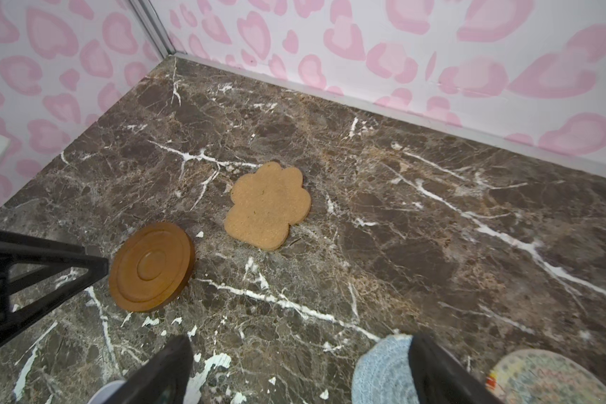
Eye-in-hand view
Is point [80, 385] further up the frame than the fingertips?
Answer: no
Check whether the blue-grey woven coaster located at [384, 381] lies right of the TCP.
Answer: yes
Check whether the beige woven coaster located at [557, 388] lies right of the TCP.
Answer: yes
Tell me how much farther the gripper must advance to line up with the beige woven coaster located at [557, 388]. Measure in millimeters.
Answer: about 52 mm
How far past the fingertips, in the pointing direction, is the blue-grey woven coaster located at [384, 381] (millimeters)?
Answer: about 68 mm
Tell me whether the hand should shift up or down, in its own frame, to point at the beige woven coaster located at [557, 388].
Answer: down
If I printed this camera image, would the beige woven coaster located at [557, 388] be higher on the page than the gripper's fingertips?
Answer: no
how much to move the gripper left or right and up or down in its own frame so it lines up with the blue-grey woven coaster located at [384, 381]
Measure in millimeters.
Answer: right: 82 mm / down: 145 mm
